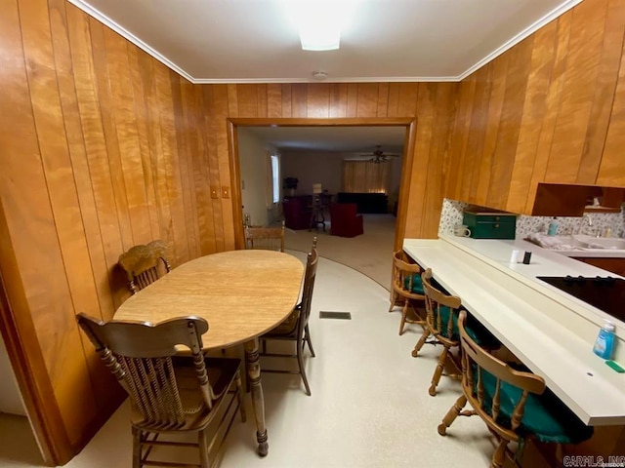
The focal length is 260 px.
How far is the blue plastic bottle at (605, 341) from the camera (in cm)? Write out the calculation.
Opposite edges: (610, 322), (601, 358)
Real span: about 15.6 cm
Span in the image = sqrt((610 - 601)^2 + (358 - 322)^2) = 37 px
Distance from the camera = focal length * real span / span in the image = 260 * 15.6 / 37 = 109.6 cm
